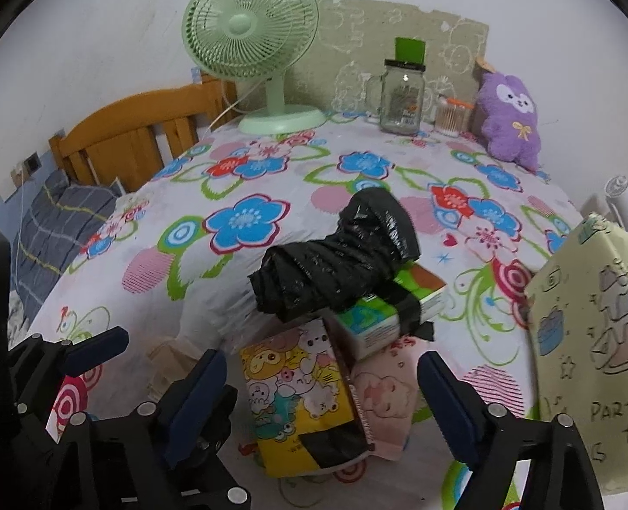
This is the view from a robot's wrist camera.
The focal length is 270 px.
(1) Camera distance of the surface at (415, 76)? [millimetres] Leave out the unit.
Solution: 354
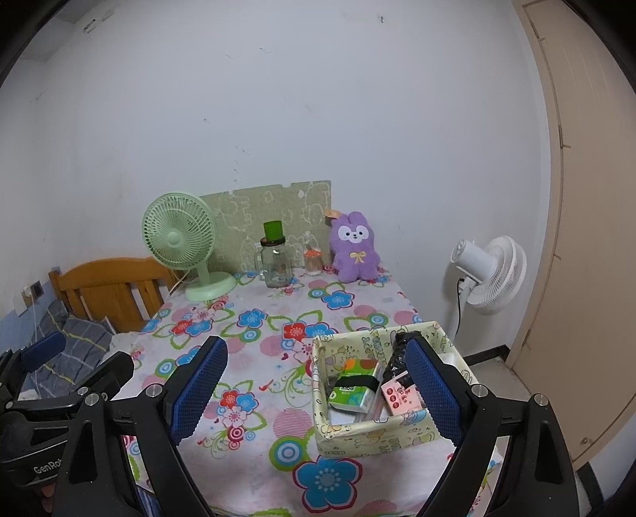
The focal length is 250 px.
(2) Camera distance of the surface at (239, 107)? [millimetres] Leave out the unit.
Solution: 612
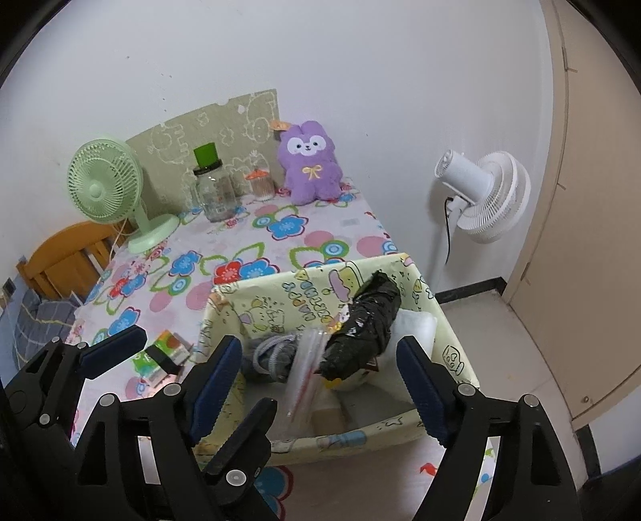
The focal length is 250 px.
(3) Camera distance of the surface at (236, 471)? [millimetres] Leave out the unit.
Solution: 62
